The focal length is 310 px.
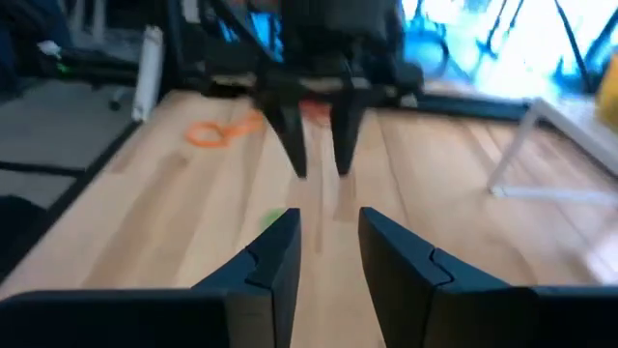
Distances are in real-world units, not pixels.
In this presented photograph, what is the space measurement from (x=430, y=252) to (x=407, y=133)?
0.478m

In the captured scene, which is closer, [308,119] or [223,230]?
[223,230]

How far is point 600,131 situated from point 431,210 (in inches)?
6.84

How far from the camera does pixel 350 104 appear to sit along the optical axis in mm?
256

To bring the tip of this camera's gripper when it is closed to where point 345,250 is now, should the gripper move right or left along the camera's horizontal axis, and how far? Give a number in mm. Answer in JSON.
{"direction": "right", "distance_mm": 29}

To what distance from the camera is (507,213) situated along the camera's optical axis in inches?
15.42

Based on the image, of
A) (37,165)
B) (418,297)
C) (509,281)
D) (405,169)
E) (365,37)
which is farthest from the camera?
(37,165)

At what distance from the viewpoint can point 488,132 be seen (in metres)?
0.551

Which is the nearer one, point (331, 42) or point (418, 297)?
point (418, 297)

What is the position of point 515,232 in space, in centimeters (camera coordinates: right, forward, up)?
(24.4, 36.6, -7.0)

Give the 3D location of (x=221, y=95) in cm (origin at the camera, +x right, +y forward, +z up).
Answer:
(-15.6, 57.2, 14.0)

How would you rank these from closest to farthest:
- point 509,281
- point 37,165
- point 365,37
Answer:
point 365,37, point 509,281, point 37,165

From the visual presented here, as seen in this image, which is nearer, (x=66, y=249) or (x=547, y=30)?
(x=66, y=249)

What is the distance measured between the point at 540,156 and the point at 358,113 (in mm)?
419

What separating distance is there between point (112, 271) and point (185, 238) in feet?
0.223

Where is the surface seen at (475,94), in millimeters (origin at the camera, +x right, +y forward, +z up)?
(348, 646, 161)

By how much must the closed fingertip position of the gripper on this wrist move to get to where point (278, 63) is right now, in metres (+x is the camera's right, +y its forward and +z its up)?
(-0.032, 0.128, 0.101)

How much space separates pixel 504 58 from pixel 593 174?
3646 mm

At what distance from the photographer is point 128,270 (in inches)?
11.20

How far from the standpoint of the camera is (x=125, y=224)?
1.059 feet

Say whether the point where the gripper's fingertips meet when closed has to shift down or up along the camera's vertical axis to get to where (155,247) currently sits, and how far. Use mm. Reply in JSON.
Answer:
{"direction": "down", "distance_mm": 55}

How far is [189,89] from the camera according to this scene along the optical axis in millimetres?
572

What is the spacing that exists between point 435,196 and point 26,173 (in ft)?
6.142

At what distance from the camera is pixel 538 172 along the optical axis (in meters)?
0.467

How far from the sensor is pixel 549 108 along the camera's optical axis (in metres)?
0.326

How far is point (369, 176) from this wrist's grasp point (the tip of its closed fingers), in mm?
324

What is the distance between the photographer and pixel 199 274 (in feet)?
0.944
